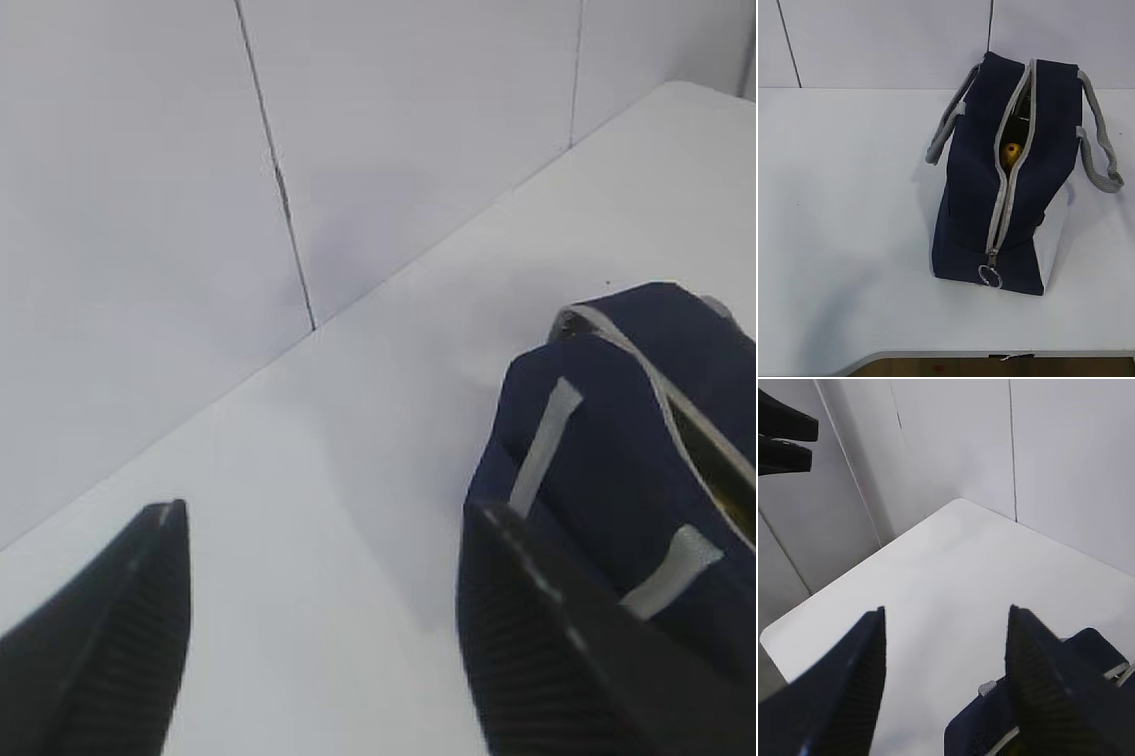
How far do I need to slide sideways to line up with the bag at <641, 474>, in cm? 16.2 to the right
the depth at the bag at <641, 474>, in cm? Number only. 39.2
